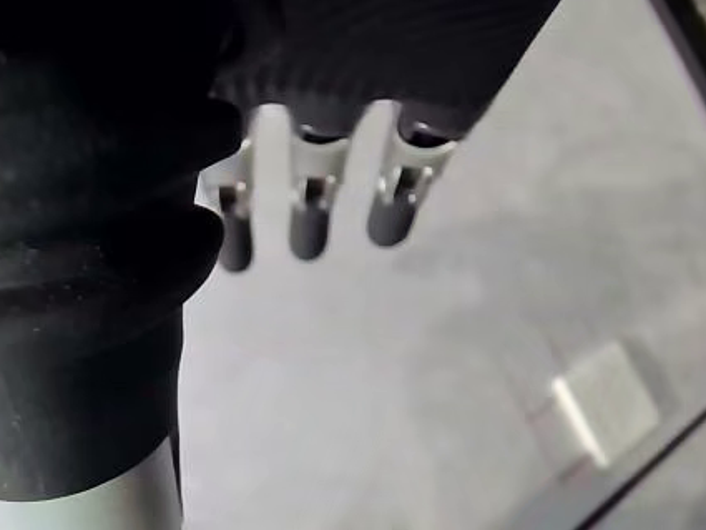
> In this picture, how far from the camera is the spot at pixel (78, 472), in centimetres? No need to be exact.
6 centimetres
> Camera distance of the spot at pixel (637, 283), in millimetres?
555 millimetres
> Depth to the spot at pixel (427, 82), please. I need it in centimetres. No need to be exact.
10 centimetres
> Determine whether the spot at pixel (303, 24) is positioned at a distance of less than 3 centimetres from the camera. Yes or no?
no
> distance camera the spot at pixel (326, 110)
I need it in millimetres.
117 millimetres
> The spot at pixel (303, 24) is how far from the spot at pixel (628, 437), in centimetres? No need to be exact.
53 centimetres
